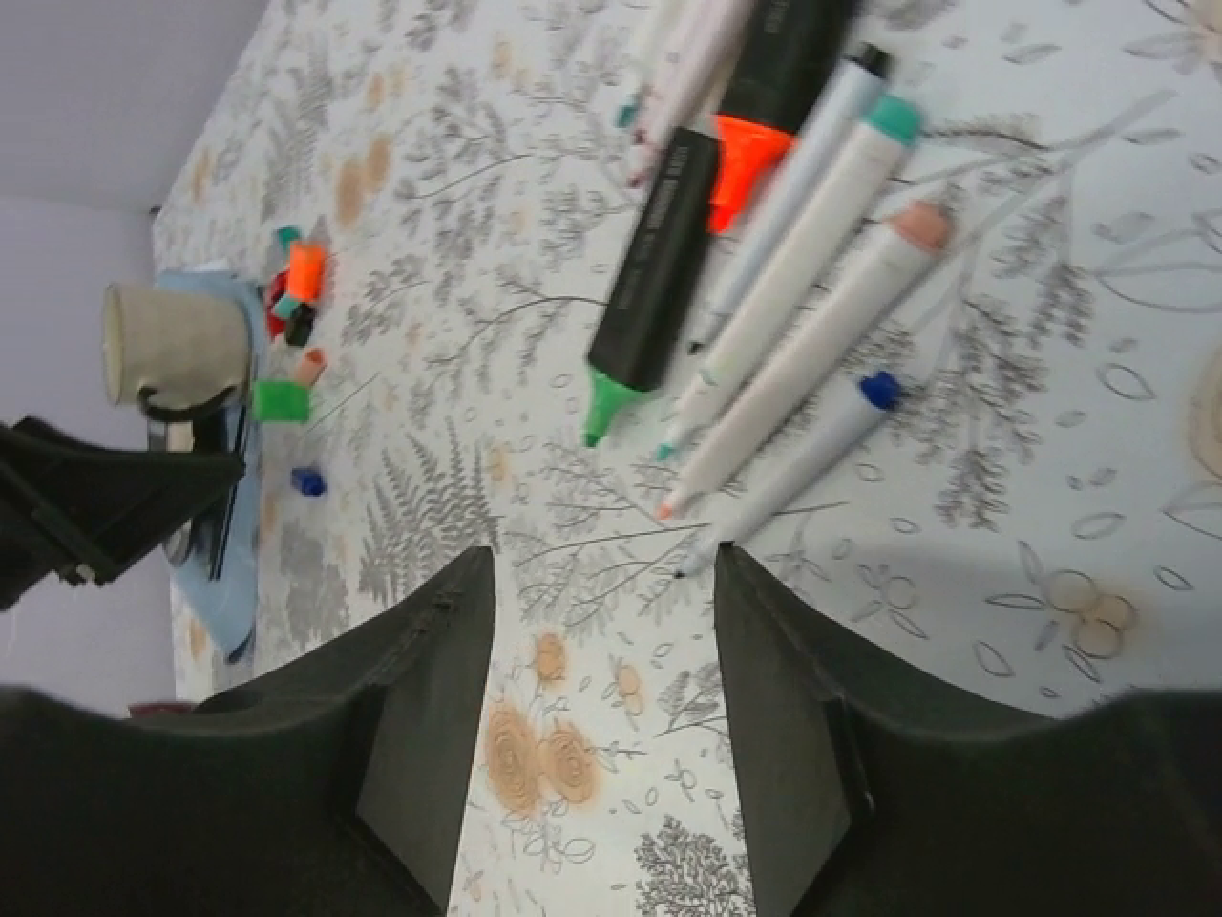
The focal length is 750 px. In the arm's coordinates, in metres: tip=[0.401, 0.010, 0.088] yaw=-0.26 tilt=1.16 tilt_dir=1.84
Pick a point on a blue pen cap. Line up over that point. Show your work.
Blue pen cap: pixel (892, 115)
Where the gripper would land: (809, 549)
Gap right in the image ≈ 0.032 m
Gap up in the image ≈ 0.097 m
Image right, in the arm's axes = (cos(yaw), sin(yaw)) = (cos(-0.26), sin(-0.26)) = (0.966, -0.257)
Image up, in the arm's axes = (-sin(yaw), cos(yaw)) = (0.257, 0.966)
Move = gap right × image right + gap up × image up = 0.032 × (0.966, -0.257) + 0.097 × (0.257, 0.966) = (0.056, 0.085) m
Target = tip + move = (0.401, 0.010) + (0.056, 0.085) = (0.457, 0.095) m
Length of the move = √(0.056² + 0.085²) = 0.102 m
Lined up to begin with (within 0.02 m)? 0.102 ≥ 0.02, so no
